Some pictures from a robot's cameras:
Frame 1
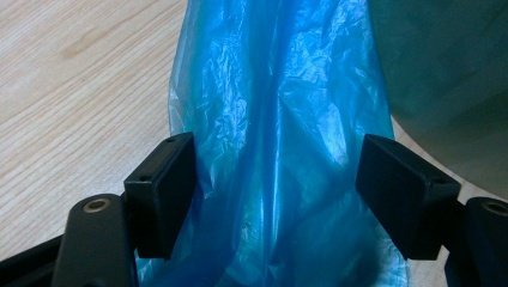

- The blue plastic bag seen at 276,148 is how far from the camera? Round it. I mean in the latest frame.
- That's 4 in.
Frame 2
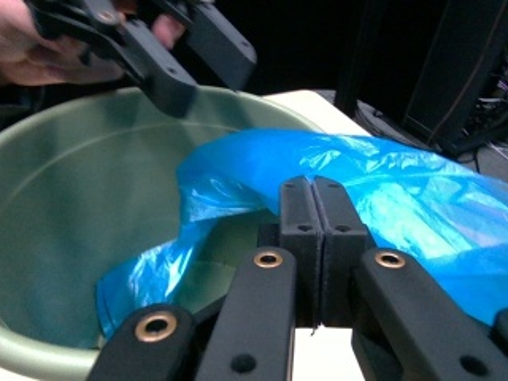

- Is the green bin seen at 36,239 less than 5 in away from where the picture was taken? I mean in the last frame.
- No.
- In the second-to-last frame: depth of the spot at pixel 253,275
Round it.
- Depth: 3 in.
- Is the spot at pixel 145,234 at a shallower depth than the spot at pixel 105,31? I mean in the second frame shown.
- No.
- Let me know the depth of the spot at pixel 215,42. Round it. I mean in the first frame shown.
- I'd estimate 4 in.
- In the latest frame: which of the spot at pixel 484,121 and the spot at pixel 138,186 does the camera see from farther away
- The spot at pixel 484,121 is further away.
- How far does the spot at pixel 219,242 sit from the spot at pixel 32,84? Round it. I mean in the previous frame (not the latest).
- My estimate is 4 in.
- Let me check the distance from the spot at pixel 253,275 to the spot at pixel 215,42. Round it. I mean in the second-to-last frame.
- Close to 3 in.
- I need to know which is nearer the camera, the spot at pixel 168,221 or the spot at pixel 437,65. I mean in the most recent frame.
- The spot at pixel 168,221 is nearer the lens.
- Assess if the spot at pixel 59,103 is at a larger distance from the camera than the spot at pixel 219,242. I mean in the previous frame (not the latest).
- Yes.
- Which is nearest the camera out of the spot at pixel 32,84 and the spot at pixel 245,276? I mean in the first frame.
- The spot at pixel 245,276 is the nearer one.
